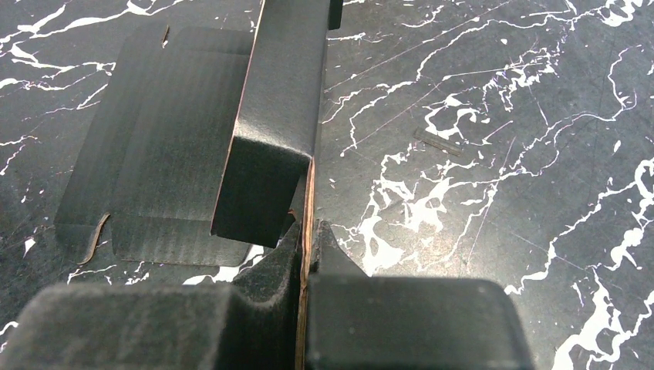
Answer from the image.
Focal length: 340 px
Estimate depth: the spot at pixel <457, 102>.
21.6 cm
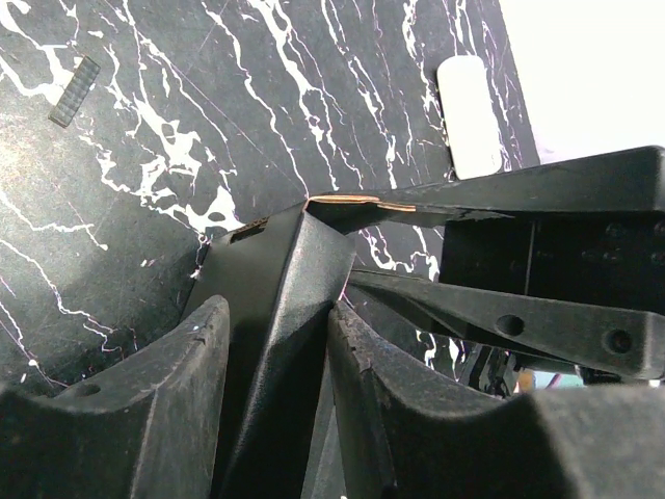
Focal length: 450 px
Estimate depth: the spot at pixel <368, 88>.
31.5 cm
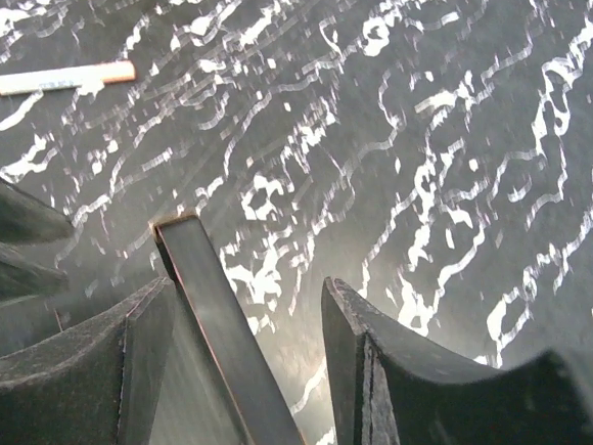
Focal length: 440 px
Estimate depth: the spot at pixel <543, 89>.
38.9 cm
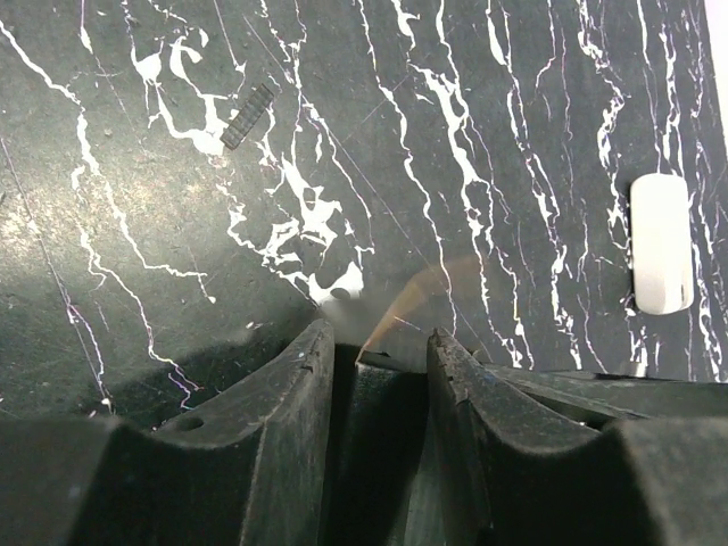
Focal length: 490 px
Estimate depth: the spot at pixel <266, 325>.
19.6 cm
